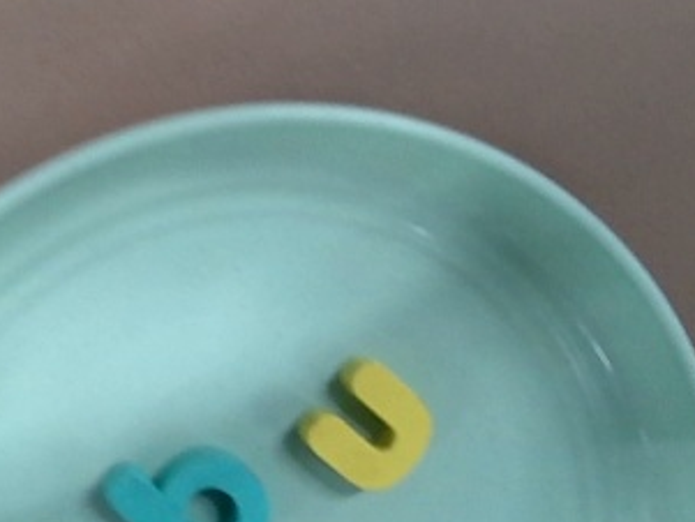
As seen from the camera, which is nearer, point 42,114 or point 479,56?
point 42,114

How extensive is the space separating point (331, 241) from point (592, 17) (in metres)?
0.081

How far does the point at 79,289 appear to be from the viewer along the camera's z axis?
17.0cm

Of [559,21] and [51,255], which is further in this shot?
[559,21]

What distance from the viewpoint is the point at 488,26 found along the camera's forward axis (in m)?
0.205

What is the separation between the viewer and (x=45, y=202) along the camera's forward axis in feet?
0.500

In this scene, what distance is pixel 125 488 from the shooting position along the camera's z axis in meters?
0.173

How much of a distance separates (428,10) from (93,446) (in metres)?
0.117

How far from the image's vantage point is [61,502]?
17.4cm

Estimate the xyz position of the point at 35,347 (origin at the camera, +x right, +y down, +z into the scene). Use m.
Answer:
(-0.061, 0.017, 0.168)

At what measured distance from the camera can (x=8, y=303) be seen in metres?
0.162

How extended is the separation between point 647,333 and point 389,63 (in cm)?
7.8

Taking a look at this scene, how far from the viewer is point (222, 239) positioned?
180 mm

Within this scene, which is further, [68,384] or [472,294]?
[472,294]

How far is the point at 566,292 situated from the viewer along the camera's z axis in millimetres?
195

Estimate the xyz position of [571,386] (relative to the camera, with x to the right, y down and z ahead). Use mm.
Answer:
(48, 28, 205)

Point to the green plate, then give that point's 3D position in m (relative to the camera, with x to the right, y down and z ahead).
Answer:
(47, 333), at (-0.059, 0.014, 0.169)

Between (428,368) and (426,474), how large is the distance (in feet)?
0.080
